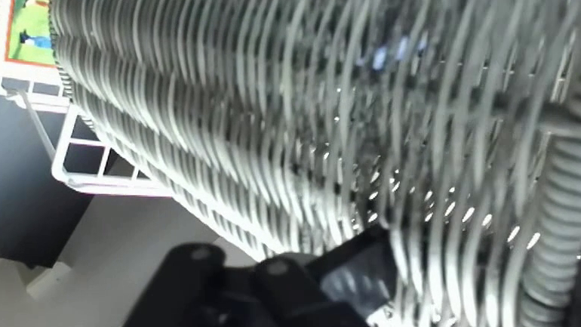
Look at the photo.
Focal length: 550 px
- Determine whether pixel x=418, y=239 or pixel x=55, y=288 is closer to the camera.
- pixel x=418, y=239
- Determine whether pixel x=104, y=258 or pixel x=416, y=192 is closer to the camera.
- pixel x=416, y=192
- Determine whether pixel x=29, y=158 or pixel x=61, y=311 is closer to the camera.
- pixel x=29, y=158
